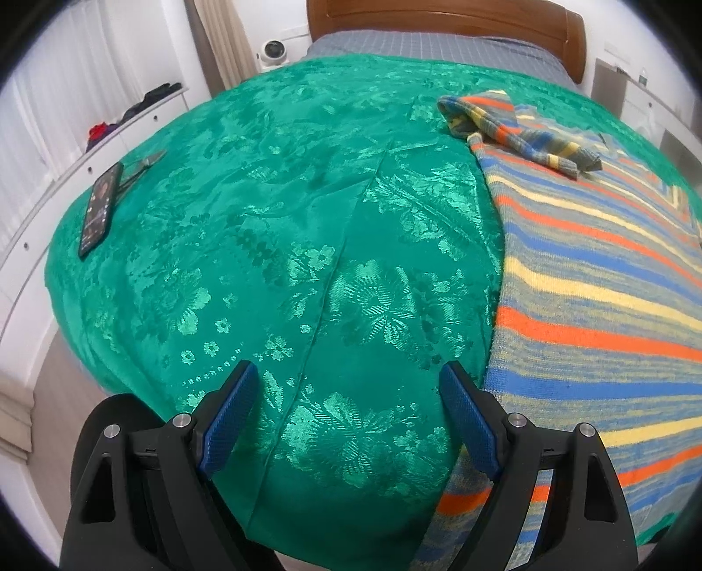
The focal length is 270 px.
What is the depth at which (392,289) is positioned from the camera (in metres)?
0.127

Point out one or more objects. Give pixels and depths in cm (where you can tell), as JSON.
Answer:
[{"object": "striped knit sweater", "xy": [605, 281]}, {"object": "wooden headboard", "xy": [442, 17]}, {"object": "phone", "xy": [100, 206]}, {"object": "green floral bedspread", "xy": [307, 229], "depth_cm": 15.6}]

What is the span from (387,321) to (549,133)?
0.243 metres

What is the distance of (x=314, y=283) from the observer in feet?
0.438

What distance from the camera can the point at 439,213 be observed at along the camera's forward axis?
14.8 cm

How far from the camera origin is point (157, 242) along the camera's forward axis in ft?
0.553

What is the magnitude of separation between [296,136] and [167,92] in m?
2.092

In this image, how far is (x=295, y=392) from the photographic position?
112mm

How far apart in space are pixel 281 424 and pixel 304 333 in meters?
0.044

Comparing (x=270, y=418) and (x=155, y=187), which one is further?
(x=155, y=187)

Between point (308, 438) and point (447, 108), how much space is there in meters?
0.286

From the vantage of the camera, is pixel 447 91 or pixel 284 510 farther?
pixel 447 91

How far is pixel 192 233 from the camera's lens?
169 millimetres

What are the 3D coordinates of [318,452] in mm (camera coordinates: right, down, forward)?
(-12, 67, 99)

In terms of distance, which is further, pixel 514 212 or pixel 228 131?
pixel 228 131

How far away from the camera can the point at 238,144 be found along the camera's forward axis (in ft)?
0.860

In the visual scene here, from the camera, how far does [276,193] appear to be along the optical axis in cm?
18.5

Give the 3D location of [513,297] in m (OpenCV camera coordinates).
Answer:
(0.078, 0.003, 0.111)
